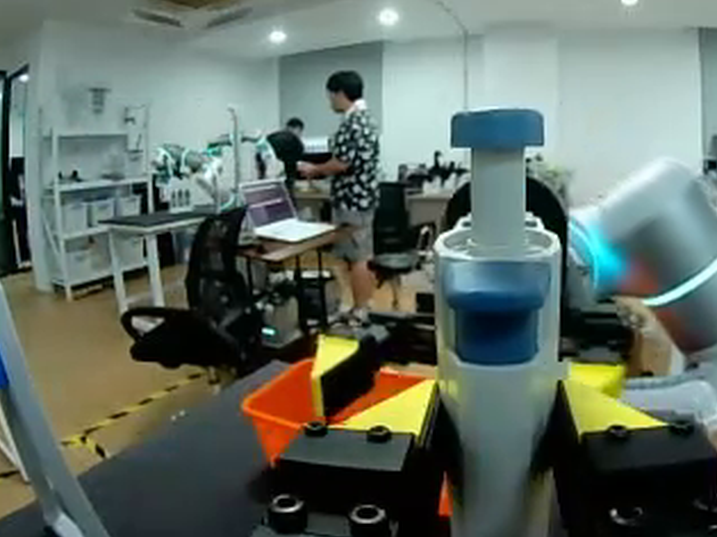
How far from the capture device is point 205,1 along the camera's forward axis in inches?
151.35

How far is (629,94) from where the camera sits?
13.686ft

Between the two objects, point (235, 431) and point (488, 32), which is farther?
point (488, 32)

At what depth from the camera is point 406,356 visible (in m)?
0.244

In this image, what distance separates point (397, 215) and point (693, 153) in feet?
10.291

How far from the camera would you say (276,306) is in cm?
269.4

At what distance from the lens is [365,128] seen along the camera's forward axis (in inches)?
116.31

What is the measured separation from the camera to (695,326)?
31.0 cm

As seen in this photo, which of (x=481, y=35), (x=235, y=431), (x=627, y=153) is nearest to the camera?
(x=235, y=431)

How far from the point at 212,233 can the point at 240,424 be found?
108.1cm

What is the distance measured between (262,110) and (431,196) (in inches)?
135.06

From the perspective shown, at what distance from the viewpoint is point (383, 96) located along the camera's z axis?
5.598 meters

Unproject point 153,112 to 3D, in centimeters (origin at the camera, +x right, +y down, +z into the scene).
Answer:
(-232.0, -155.2, 475.4)

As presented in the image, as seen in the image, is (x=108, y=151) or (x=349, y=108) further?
(x=108, y=151)

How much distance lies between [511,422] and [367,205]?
2979 millimetres

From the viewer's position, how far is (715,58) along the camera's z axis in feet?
11.887

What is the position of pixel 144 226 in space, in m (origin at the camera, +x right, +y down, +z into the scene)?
(-1.369, -0.213, 2.840)

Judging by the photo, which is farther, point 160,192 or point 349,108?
point 160,192

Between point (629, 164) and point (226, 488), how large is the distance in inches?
196.93

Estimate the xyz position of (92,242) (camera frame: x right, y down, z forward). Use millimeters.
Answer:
(-2589, -147, 4133)

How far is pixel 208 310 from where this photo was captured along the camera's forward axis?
5.545 feet

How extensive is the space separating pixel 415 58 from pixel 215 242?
176.00 inches

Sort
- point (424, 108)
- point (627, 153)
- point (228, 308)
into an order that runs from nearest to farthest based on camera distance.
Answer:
point (228, 308), point (627, 153), point (424, 108)
